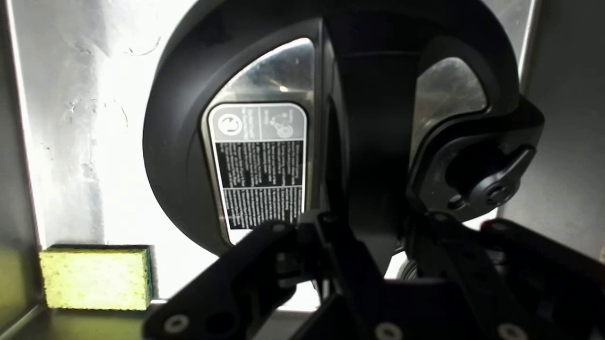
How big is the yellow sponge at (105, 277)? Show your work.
True span: about 12.1 cm
Edge pixels: (43, 277), (150, 278)
Span in pixels = sqrt((150 - 43)^2 + (278 - 277)^2) = 107 px
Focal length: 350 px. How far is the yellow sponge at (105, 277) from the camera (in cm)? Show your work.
Distance = focal length * true span / span in pixels = 350 * 12.1 / 107 = 39.6 cm
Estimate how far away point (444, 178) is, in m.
0.181
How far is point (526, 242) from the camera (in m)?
0.111
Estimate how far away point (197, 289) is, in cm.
9.0
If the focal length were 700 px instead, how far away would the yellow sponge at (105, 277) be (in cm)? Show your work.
Distance = focal length * true span / span in pixels = 700 * 12.1 / 107 = 79.2 cm
